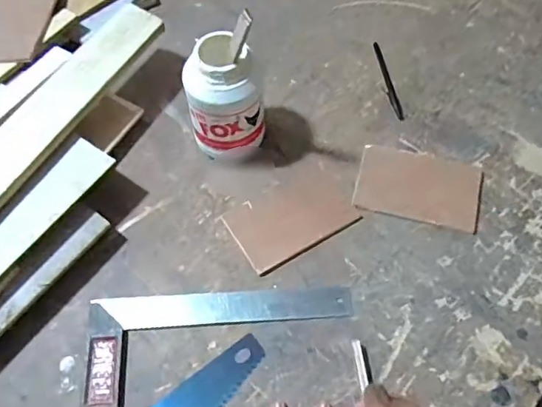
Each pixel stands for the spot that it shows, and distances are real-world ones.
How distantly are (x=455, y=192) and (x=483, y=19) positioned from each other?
32.6cm

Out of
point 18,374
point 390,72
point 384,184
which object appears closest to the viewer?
point 18,374

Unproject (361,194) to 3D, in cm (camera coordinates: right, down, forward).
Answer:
(11.6, -1.2, 66.0)

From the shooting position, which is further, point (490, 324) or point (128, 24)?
point (128, 24)

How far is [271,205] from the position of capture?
653 millimetres

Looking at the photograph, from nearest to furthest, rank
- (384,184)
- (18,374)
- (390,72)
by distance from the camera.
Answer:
(18,374)
(384,184)
(390,72)

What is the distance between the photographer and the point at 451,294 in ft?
1.972

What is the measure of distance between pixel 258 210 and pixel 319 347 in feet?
0.602

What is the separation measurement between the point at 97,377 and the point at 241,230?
0.236 m

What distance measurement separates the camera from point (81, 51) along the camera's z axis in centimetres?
67.6

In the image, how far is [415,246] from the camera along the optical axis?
0.631m

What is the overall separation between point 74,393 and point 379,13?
0.699 meters

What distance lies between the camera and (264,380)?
1.822ft

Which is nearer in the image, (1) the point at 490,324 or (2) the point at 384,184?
(1) the point at 490,324

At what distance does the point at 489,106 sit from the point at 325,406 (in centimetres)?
46.5

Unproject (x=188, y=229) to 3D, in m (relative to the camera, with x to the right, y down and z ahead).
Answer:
(-0.105, 0.033, 0.643)

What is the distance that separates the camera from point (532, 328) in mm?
583

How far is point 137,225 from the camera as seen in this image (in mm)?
647

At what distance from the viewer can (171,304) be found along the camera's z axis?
598mm

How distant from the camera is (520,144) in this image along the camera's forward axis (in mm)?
694

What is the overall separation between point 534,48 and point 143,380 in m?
0.722

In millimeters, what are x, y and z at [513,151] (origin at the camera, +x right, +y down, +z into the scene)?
(318, -69, 689)

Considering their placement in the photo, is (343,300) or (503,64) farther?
(503,64)
